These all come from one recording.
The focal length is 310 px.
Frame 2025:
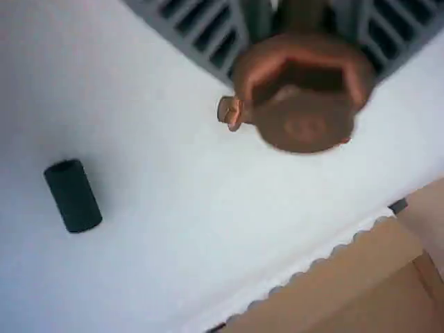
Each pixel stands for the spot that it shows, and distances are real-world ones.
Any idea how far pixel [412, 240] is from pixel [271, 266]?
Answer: Roughly 130 millimetres
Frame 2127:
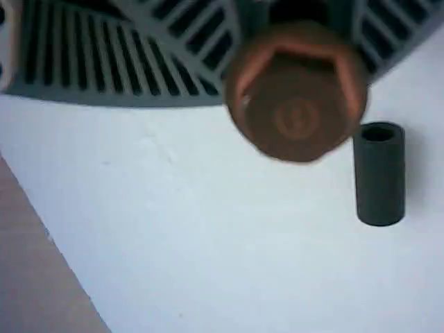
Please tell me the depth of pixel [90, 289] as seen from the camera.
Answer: Roughly 190 millimetres
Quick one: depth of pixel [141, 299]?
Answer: Roughly 196 millimetres
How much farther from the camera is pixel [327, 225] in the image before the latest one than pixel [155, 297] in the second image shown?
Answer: 115 millimetres
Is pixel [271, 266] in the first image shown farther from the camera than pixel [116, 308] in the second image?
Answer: Yes
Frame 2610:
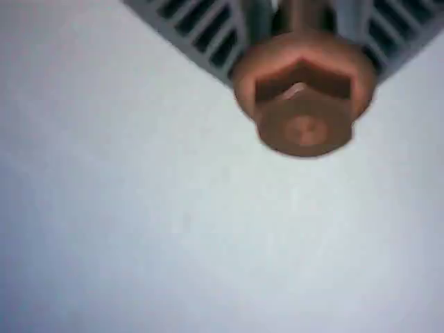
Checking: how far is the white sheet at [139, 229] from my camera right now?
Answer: Roughly 312 millimetres
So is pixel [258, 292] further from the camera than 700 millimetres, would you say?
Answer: No
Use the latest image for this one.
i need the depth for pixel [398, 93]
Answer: Roughly 231 millimetres
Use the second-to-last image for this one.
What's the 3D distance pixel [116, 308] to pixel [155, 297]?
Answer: Roughly 24 millimetres
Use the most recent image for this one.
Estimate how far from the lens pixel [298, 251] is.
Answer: Roughly 273 millimetres
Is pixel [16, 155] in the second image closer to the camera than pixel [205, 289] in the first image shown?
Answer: Yes
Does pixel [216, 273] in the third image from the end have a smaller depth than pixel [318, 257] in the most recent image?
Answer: No
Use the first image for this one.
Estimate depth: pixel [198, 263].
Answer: Roughly 335 millimetres
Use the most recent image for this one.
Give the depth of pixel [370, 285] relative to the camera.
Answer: Roughly 261 millimetres
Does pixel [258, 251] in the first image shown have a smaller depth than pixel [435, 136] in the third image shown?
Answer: No
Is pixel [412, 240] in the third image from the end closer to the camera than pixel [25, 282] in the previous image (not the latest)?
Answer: No
